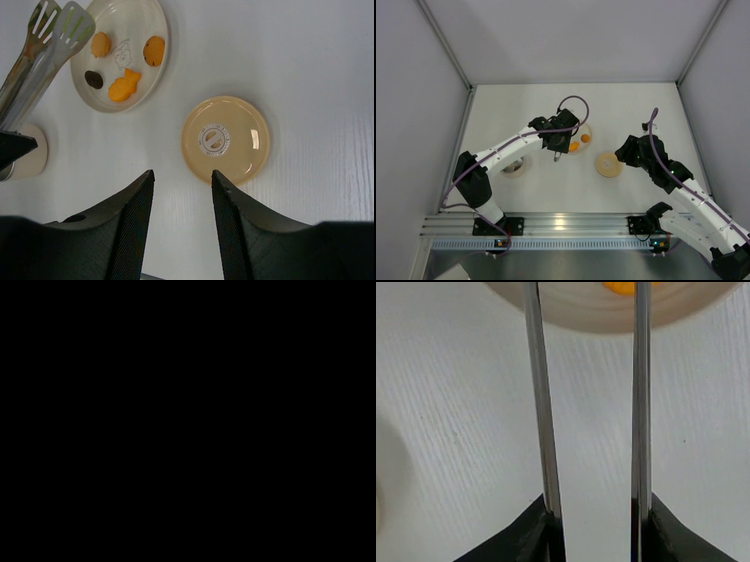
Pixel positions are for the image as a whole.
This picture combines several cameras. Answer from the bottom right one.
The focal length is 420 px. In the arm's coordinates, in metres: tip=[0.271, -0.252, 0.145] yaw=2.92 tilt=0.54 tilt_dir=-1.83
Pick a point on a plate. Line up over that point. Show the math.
Plate: at (570, 308)
Spot straight below the gripper: (596, 412)
Gap right in the picture: about -0.014 m
Gap up in the picture: about 0.066 m
Picture right, in the arm's axes = (cos(yaw), sin(yaw)) = (cos(2.92), sin(2.92)) = (-0.976, 0.220)
Picture up, in the arm's axes = (-sin(yaw), cos(yaw)) = (-0.220, -0.976)
Move = gap right * picture right + gap up * picture up = -0.014 * (-0.976, 0.220) + 0.066 * (-0.220, -0.976) = (-0.001, -0.067) m
New position = tip + move = (0.271, -0.252) + (-0.001, -0.067) = (0.270, -0.319) m
Distance to move = sqrt((-0.001)^2 + (-0.067)^2) = 0.067 m
Lined up before moving (within 0.02 m)? 0.067 >= 0.02, so no
